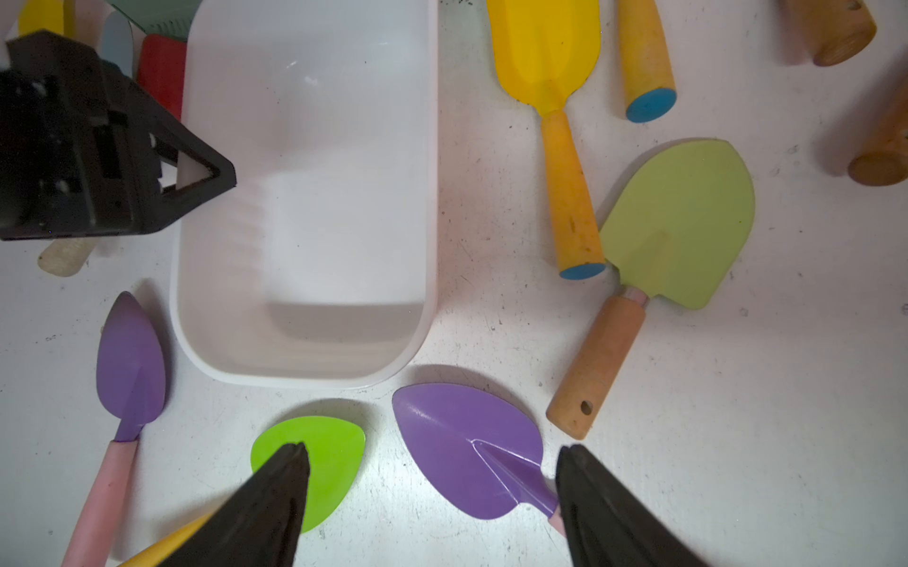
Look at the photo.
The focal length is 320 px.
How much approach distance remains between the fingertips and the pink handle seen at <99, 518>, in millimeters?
Looks like 74 mm.
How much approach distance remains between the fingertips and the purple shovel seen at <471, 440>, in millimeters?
Looks like 81 mm.
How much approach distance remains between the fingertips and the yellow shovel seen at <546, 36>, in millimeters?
Looks like 207 mm.
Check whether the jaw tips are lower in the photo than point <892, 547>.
No.
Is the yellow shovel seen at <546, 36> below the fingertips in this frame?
No.
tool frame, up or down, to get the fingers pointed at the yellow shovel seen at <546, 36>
To aim directly at the yellow shovel seen at <546, 36>, the end effector must shift, in its own frame, up.
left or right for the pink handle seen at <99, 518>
That's left.
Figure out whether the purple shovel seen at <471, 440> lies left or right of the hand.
right
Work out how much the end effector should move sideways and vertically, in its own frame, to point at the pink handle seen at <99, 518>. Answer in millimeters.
The in-plane displacement from the gripper axis to the pink handle seen at <99, 518> amounts to 255 mm left and 165 mm down.
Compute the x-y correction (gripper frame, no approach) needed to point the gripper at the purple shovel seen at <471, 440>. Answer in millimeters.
Move the gripper 20 mm right and 91 mm down.
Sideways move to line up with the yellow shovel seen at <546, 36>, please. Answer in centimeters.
I'd say 7.3 cm right.
